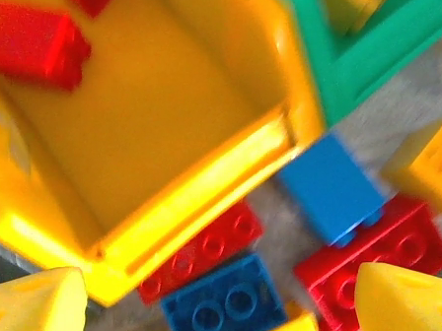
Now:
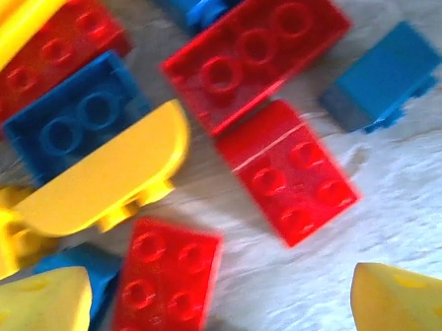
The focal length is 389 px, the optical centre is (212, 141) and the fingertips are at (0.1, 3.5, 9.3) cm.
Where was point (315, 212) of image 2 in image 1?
out of view
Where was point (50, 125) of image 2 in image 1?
[200, 308]
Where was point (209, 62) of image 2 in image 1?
[343, 283]
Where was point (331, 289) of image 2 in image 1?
out of view
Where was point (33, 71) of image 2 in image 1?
[190, 259]
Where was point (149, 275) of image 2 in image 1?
out of view
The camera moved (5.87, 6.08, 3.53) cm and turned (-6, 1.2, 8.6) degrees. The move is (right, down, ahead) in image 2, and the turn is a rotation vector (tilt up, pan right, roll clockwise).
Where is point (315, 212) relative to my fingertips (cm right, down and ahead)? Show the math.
In image 1: out of view, so can't triangulate
Depth ≈ 13.4 cm
Right of the camera = (x - centre x) × depth / focal length = (315 - 212) × 13.4 / 389 = 3.5 cm
Down from the camera = (y - centre y) × depth / focal length = (212 - 141) × 13.4 / 389 = 2.4 cm
From the fingertips = (right, down, depth) - fingertips = (3.5, 2.4, 13.4) - (0.1, 3.5, 9.3) = (3.4, -1.1, 4.1) cm
Would closing now pinch that exact spot? no
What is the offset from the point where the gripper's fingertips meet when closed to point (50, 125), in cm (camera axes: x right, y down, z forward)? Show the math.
In image 1: (200, 308)
Lens distortion: small
With the camera's turn undone = (200, 308) rotated by (6, -1.2, -8.6) degrees = (214, 262)
Shift in x = 214 - 50 = 164 px
Pixels from centre = 214 - 212 = 2 px
Depth = (focal length × move right - pixels from centre × move ahead) / shift = (389 × 5.87 - 2 × 3.53) / 164 = (2283.43 - 7.06) / 164 = 2276.37 / 164 = 13.9 cm
Right of the camera = (x - centre x) × depth / focal length = (50 - 212) × 13.9 / 389 = -5.8 cm
Down from the camera = (y - centre y) × depth / focal length = (125 - 141) × 13.9 / 389 = -0.6 cm
From the fingertips = (right, down, depth) - fingertips = (-5.8, -0.6, 13.9) - (0.1, 3.5, 9.3) = (-5.9, -4.1, 4.6) cm
Would closing now pinch that exact spot? no
